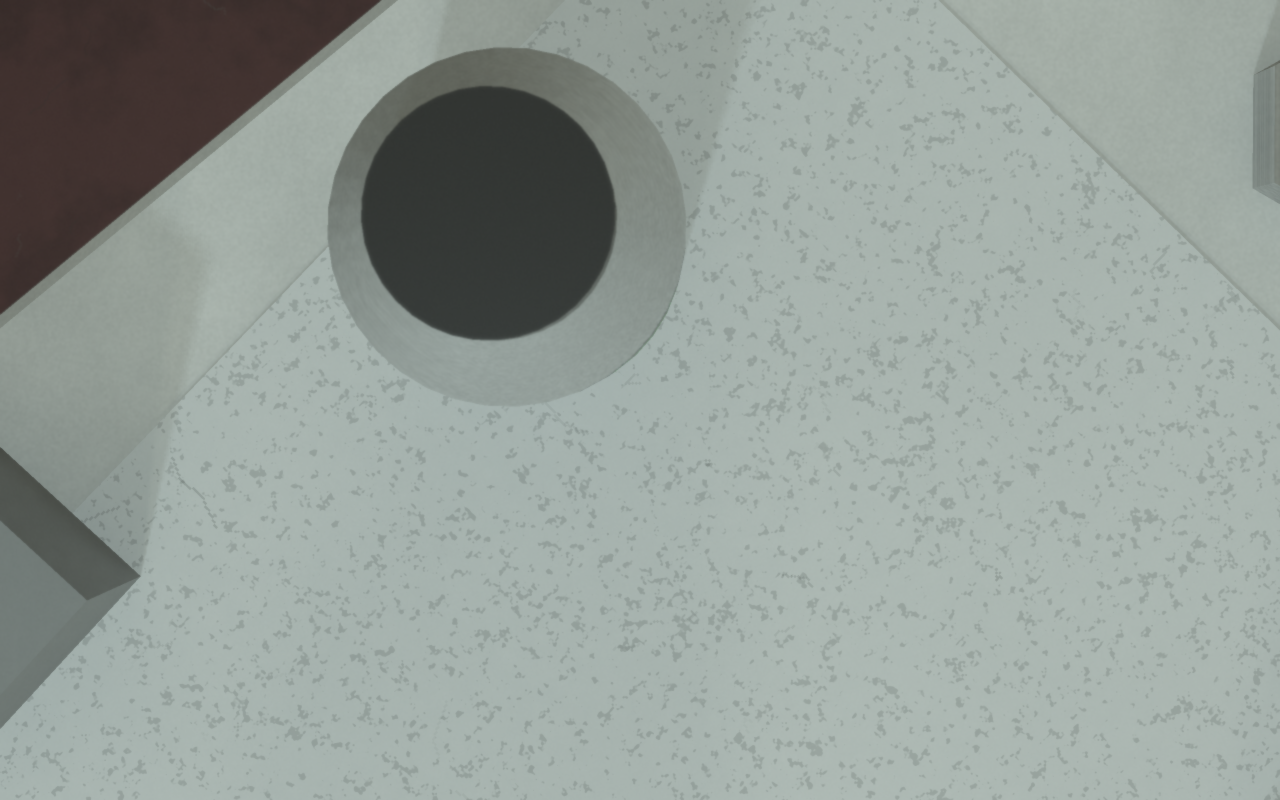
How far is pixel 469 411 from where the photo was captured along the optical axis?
471 millimetres

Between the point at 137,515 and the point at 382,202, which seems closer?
the point at 382,202

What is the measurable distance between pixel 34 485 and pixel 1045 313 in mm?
168

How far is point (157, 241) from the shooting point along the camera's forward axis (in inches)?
18.55

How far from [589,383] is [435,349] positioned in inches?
0.93

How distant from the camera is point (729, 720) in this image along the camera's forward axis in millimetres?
471

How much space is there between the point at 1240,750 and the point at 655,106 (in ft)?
0.469

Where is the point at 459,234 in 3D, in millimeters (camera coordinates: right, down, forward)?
(-21, -19, 337)

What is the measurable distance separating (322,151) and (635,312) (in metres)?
0.117

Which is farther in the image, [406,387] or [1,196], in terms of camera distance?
[1,196]

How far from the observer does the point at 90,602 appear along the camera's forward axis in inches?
17.09

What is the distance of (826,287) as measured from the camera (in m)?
0.470

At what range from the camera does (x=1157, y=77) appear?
46.9cm

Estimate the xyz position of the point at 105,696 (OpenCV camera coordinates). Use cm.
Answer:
(-8.8, 4.9, 47.2)

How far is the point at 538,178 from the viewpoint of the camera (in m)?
0.337

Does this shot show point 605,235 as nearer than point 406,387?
Yes

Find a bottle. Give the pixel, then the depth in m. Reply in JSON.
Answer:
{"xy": [507, 227], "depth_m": 0.337}

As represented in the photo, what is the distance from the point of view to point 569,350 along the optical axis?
1.197 ft
